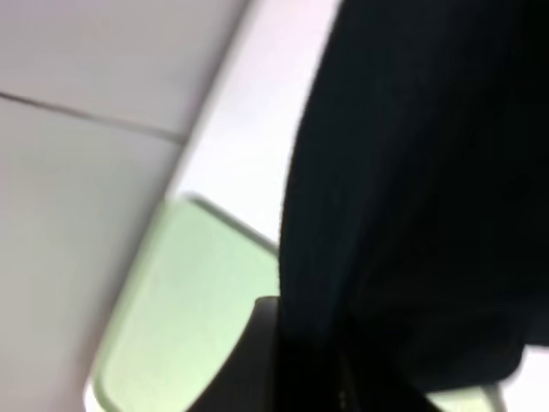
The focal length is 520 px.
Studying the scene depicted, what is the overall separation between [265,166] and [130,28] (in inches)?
7.60

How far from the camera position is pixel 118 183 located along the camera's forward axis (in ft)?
2.031

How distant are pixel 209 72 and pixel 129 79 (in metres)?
0.105

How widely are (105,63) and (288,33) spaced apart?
0.195 meters

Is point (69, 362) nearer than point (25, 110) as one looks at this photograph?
No

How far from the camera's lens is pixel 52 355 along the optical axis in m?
0.676

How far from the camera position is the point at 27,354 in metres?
0.646

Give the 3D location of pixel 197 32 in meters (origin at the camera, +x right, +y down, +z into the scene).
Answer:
(-0.084, -0.190, 0.582)

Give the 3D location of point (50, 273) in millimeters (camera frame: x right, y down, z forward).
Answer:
(-260, 82, 614)

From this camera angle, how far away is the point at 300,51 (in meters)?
0.561

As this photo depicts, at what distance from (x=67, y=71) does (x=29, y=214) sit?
160 millimetres

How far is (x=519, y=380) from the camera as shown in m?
0.393

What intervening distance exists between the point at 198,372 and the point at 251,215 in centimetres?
18.1

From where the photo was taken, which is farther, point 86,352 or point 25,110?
point 86,352

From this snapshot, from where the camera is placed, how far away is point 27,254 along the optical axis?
58.2 cm

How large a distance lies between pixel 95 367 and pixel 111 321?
0.060m

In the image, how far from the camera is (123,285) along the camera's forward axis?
68.6 centimetres

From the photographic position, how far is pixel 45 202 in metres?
0.568

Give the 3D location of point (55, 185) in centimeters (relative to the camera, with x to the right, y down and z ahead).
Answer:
(-23.5, -1.9, 56.6)

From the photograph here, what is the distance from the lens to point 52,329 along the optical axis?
2.152ft
